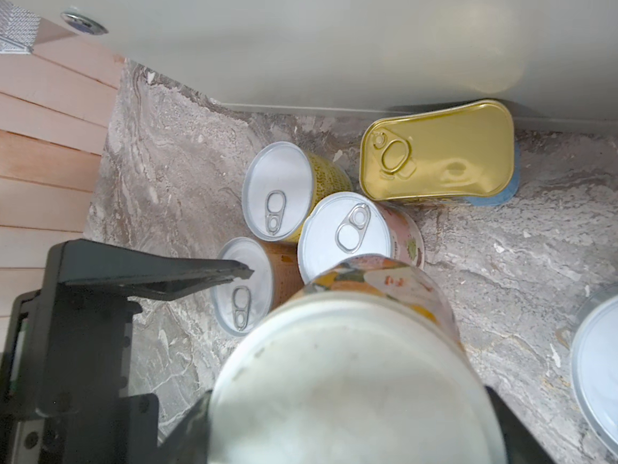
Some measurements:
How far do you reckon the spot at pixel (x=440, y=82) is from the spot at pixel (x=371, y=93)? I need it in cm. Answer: approximately 6.0 centimeters
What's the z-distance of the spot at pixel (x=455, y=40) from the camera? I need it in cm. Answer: approximately 15.1 centimeters
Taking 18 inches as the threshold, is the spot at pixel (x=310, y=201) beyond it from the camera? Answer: nope
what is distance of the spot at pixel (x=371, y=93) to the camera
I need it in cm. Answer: approximately 24.7 centimeters
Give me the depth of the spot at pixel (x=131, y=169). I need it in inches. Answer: approximately 22.2 inches
